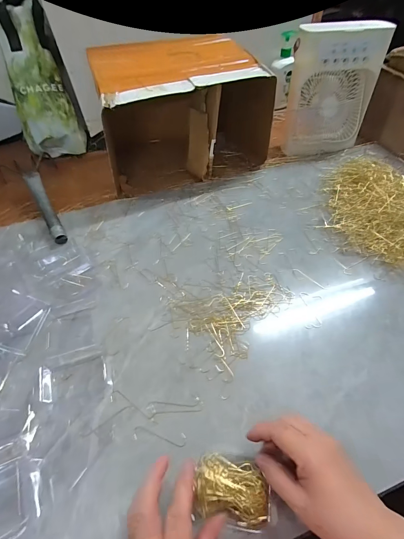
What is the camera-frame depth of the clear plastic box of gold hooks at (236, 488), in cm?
28.9
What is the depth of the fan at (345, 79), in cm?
67.9
